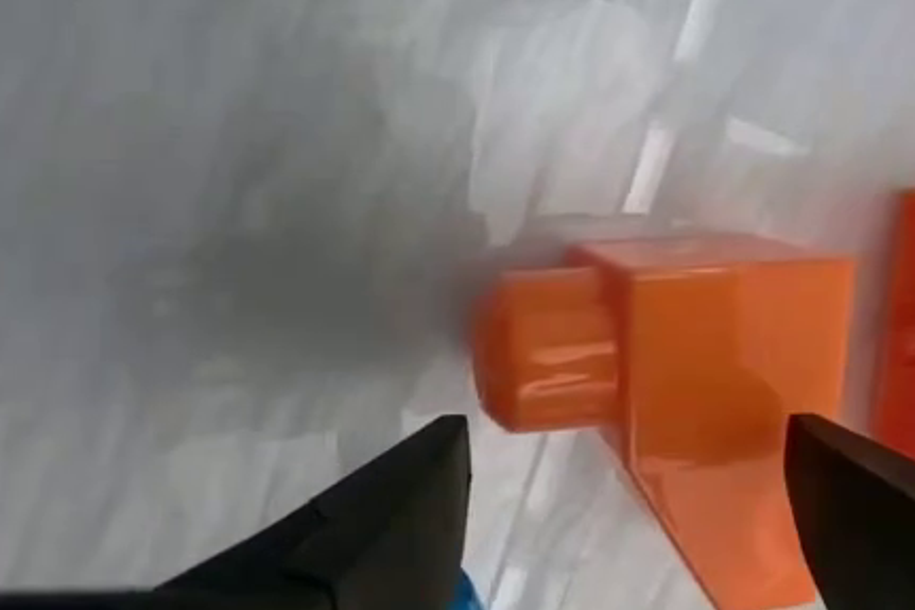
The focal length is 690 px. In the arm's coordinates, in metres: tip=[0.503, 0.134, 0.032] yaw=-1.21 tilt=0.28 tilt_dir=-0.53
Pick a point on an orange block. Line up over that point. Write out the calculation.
Orange block: pixel (699, 390)
Going straight down, the gripper lands at: (627, 453)
Gap right in the picture ≈ 0.011 m
Gap up in the picture ≈ 0.011 m
Picture right, in the arm's axes = (cos(yaw), sin(yaw)) = (cos(-1.21), sin(-1.21)) = (0.353, -0.936)
Picture up, in the arm's axes = (-sin(yaw), cos(yaw)) = (0.936, 0.353)
Move = gap right × picture right + gap up × picture up = 0.011 × (0.353, -0.936) + 0.011 × (0.936, 0.353) = (0.014, -0.006) m
New position = tip + move = (0.503, 0.134) + (0.014, -0.006) = (0.517, 0.128) m
Length of the move = √(0.014² + (-0.006)²) = 0.015 m
Lined up before the move (within 0.02 m)? 0.015 < 0.02, so yes
